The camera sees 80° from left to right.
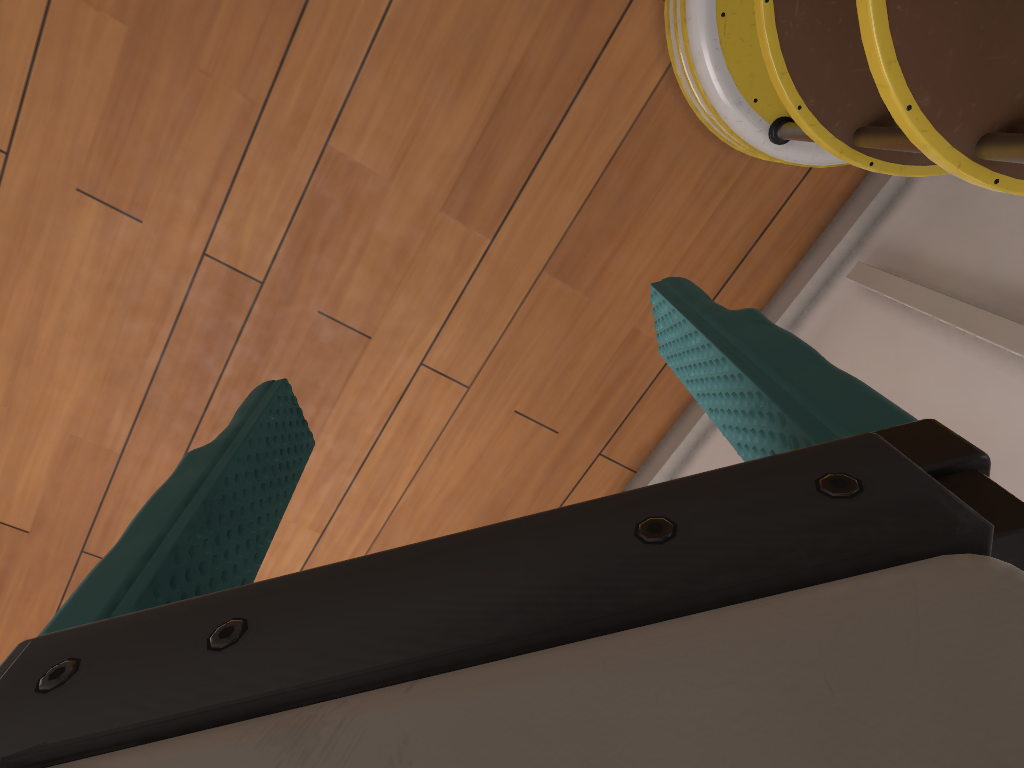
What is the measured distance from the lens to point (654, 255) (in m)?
1.38

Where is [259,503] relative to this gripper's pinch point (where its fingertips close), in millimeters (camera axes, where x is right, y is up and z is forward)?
(-50, -34, -38)

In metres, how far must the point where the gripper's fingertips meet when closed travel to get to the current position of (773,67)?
0.86

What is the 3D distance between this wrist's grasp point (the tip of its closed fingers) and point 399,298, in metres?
1.23

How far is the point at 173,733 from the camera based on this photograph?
0.200 ft

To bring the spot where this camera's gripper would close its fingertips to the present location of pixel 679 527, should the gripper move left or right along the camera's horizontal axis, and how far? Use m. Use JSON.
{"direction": "right", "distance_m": 0.029}

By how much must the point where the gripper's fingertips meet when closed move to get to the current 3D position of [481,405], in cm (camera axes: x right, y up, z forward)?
(-6.4, -5.9, 131.4)

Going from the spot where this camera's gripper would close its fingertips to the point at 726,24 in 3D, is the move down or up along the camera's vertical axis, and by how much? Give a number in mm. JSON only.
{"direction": "up", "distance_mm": 596}

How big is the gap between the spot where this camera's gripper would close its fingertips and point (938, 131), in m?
0.72

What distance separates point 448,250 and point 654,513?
1312mm

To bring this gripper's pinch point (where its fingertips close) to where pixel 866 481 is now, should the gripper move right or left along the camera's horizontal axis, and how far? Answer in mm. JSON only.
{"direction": "right", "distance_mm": 50}

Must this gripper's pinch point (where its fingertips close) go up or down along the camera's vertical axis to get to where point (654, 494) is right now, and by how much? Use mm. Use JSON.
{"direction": "down", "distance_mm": 19}

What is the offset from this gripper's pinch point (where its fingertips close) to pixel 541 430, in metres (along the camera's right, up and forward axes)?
(0.086, -0.124, 1.356)

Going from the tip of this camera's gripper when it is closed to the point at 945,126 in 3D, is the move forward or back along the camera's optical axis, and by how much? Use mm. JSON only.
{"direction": "forward", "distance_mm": 468}

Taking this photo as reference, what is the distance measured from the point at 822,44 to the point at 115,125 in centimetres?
125.1

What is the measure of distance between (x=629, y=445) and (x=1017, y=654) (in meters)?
1.56

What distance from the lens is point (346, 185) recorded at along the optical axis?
1265mm

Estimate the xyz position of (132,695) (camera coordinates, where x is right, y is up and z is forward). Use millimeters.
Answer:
(-41, -33, 65)

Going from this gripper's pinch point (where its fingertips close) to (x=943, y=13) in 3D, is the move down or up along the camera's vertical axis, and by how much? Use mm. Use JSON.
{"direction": "up", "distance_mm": 366}

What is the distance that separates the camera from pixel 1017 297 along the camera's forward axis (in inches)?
37.12
